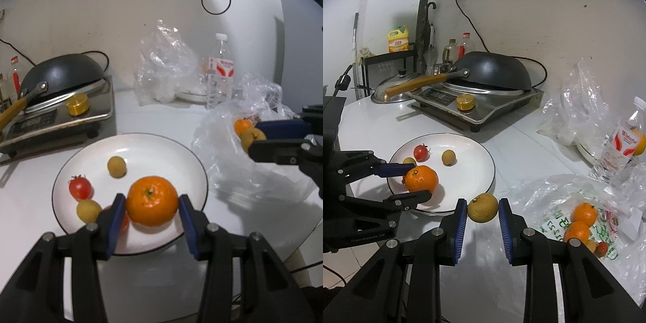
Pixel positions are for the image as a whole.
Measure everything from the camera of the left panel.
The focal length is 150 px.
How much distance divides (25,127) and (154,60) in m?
0.335

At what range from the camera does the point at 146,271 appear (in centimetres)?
11.1

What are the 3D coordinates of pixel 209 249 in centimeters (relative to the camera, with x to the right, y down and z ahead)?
(2.5, 4.5, 6.6)

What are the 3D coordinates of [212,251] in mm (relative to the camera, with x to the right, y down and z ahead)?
(26, 44, 62)

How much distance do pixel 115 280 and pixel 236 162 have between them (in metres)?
0.195

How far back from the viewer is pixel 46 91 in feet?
0.828

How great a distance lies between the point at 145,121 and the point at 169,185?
0.249 meters

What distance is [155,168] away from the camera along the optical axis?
205mm

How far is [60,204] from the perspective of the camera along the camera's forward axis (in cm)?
13.1

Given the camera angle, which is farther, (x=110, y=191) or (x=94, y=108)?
(x=94, y=108)

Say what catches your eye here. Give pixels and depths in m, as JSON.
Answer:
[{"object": "white plate", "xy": [165, 154], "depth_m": 0.215}, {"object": "red tomato", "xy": [80, 189], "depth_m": 0.148}, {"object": "orange tangerine", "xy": [152, 201], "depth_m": 0.106}]

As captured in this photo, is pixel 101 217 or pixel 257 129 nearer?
pixel 101 217

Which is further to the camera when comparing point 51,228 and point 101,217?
point 51,228

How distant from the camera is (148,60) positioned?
13.21 inches

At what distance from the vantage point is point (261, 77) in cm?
29.2

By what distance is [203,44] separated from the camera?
1.740 feet

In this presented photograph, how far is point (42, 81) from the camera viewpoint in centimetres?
24.4

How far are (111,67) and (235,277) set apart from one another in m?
0.708
